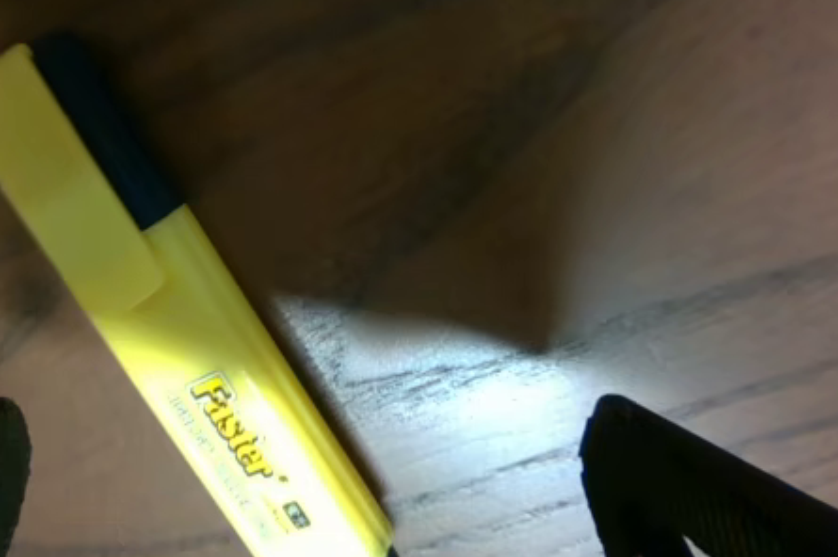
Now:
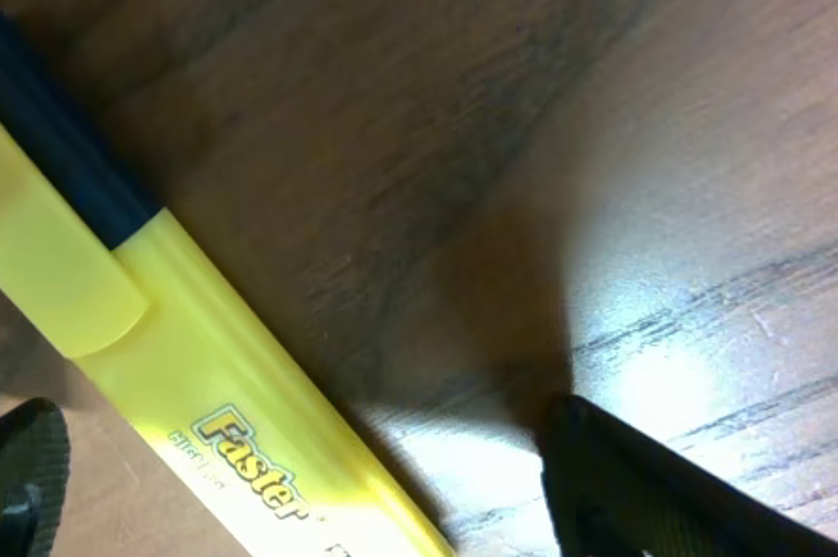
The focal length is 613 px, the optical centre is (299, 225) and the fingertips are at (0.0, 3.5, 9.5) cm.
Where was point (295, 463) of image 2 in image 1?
[267, 428]
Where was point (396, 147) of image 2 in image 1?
[377, 178]
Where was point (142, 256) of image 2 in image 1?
[164, 239]
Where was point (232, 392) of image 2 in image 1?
[222, 361]
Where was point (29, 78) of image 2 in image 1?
[94, 89]
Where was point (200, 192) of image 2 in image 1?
[213, 194]
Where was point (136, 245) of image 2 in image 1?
[160, 230]
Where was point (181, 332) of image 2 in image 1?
[187, 305]
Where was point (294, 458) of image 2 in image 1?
[267, 423]
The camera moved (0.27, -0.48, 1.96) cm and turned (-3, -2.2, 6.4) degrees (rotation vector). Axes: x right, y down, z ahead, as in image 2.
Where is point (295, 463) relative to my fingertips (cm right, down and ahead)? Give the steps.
In image 1: (267, 428)
Lens distortion: small
With the camera's turn undone = (267, 428) rotated by (3, 2.2, -6.4) degrees = (312, 394)
Disparity in y = 394 − 463 = -69 px
Pixels from centre = 394 − 225 = 169 px
Depth = (focal length × move down − pixels from centre × move ahead) ÷ disparity = (613 × (-0.48) − 169 × 1.96) ÷ (-69) = (-294.24 − 331.24) ÷ (-69) = -625.48 ÷ (-69) = 9.1 cm
Right of the camera = (x − centre x) × depth ÷ focal length = (295 − 299) × 9.1 ÷ 613 = -0.1 cm
Down from the camera = (y − centre y) × depth ÷ focal length = (463 − 225) × 9.1 ÷ 613 = 3.5 cm
Offset = (right, down, depth) − fingertips = (-0.1, 3.5, 9.1) − (0.0, 3.5, 9.5) = (-0.1, 0.0, -0.4) cm
Between the fingers? yes
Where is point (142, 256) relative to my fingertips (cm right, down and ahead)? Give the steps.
In image 1: (164, 239)
Lens distortion: small
With the camera's turn undone = (164, 239) rotated by (3, 2.2, -6.4) degrees = (189, 221)
Disparity in x = 189 − 142 = 47 px
Pixels from centre = 189 − 299 = -110 px
Depth = (focal length × move right − pixels from centre × move ahead) ÷ disparity = (613 × 0.27 − (-110) × 1.96) ÷ 47 = (165.51 − (-215.6)) ÷ 47 = 381.11 ÷ 47 = 8.1 cm
Right of the camera = (x − centre x) × depth ÷ focal length = (142 − 299) × 8.1 ÷ 613 = -2.1 cm
Down from the camera = (y − centre y) × depth ÷ focal length = (256 − 225) × 8.1 ÷ 613 = 0.4 cm
Offset = (right, down, depth) − fingertips = (-2.1, 0.4, 8.1) − (0.0, 3.5, 9.5) = (-2.1, -3.1, -1.4) cm
Between the fingers? no
